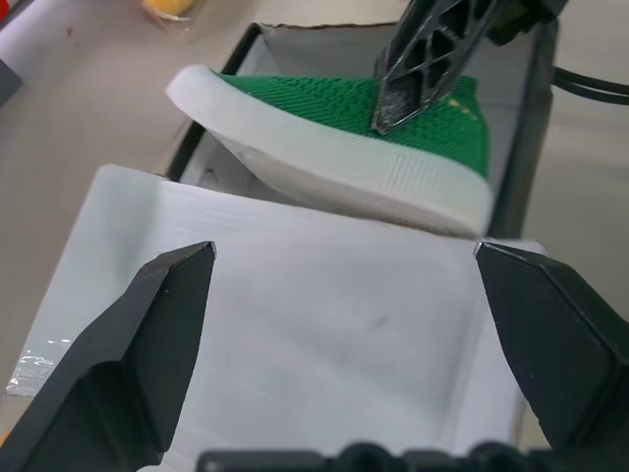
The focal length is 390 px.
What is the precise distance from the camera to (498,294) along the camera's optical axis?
91 mm

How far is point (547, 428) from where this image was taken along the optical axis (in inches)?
2.78

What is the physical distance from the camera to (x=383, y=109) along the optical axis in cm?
14.5

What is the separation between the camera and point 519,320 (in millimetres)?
82

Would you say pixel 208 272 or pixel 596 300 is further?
pixel 208 272

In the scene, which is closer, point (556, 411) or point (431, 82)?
point (556, 411)

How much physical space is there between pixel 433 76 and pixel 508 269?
79mm

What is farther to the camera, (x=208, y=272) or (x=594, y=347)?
(x=208, y=272)

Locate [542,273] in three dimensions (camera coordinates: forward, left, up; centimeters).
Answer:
(7.6, -4.5, -0.7)

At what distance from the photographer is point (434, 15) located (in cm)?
12.3

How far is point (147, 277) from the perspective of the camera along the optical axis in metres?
0.07

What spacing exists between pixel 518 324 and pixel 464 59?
0.310ft

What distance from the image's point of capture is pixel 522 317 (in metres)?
0.08

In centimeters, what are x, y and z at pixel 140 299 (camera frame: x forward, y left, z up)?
(6.8, 3.1, -1.1)

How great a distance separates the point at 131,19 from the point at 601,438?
0.43 meters

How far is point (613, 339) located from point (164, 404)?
0.248 feet

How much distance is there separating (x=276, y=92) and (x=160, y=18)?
0.871 ft

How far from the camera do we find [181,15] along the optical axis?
34.4 centimetres

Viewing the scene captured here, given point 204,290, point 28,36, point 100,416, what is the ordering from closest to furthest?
point 100,416 < point 204,290 < point 28,36

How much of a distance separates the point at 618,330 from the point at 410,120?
0.335 feet

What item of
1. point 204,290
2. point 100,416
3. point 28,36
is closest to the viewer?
point 100,416

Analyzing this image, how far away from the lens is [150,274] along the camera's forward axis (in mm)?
75

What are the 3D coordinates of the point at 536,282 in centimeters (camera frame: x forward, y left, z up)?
(7.8, -4.5, -0.9)
